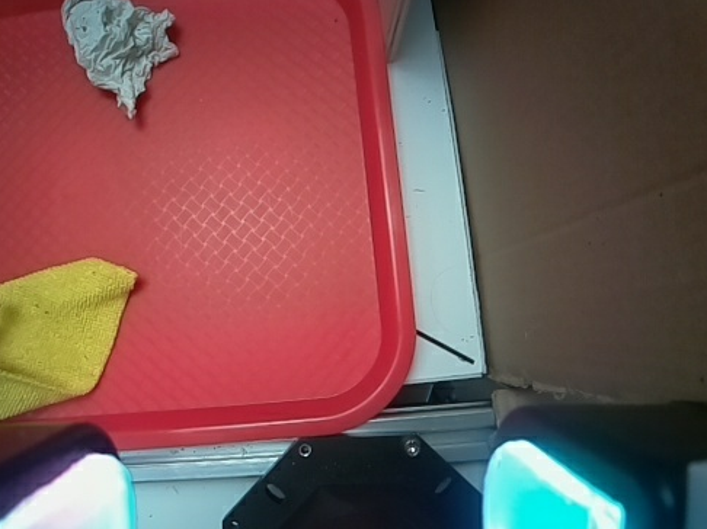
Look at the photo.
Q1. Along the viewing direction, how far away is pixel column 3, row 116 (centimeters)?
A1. 30.6 centimeters.

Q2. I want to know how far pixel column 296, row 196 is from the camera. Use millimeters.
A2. Somewhere near 325 millimeters.

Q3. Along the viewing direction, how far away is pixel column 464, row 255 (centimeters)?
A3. It's 33.5 centimeters away.

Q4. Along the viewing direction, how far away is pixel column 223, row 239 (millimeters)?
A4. Somewhere near 316 millimeters.

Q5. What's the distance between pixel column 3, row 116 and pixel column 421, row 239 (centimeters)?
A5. Around 30.6 centimeters.

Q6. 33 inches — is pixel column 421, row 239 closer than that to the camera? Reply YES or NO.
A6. YES

